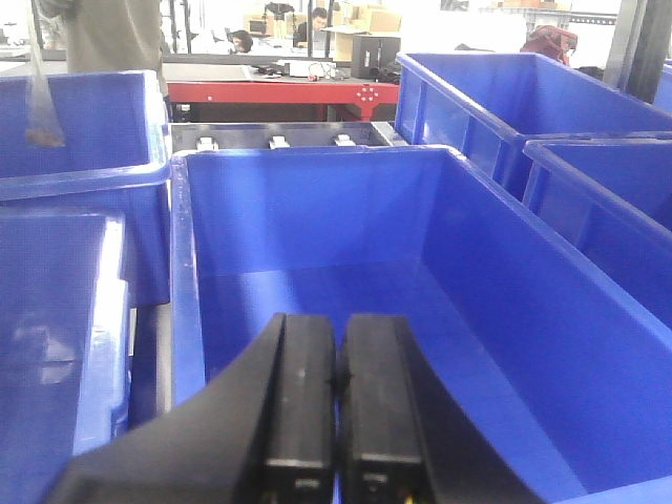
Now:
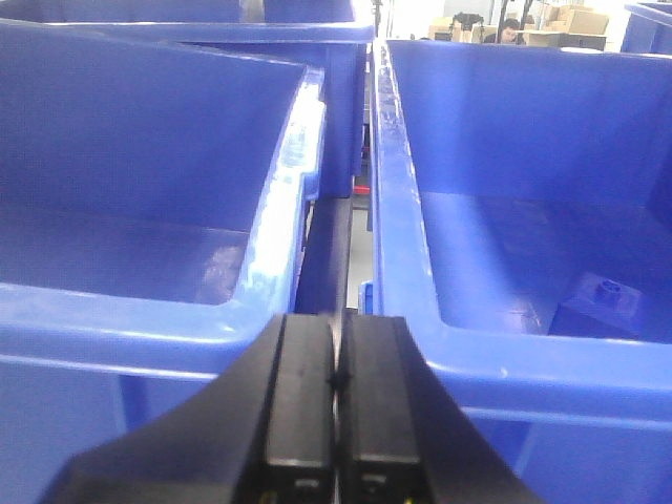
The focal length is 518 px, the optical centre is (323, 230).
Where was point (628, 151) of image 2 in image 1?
[400, 219]
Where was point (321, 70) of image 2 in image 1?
[121, 215]
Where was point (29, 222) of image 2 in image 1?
out of view
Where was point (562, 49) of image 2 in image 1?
[337, 147]
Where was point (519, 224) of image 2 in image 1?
[323, 295]
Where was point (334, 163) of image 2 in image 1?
[150, 279]
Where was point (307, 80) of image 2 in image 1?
[107, 238]
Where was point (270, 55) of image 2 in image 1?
[66, 206]
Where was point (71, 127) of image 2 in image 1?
out of view
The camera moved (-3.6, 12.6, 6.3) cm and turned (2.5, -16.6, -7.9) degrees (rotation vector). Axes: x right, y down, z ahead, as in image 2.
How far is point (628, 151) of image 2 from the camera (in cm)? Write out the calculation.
Match in image 1: (400, 219)
Lens distortion: small
Corrected for the turn = (400, 219) rotated by (-2.5, 16.6, 7.9) degrees = (564, 264)
Parallax in y = 264 - 151 = 113 px
Pixels from centre = 264 - 230 = 34 px
Depth = (focal length × move down - pixels from centre × move ahead) / parallax = (518 × 12.6 - 34 × 6.3) / 113 = (6526.8 - 214.2) / 113 = 6312.6 / 113 = 55.9 cm
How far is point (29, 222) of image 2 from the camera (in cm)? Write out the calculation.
Match in image 1: out of view, so can't triangulate
Depth by eye ≈ 48.1 cm
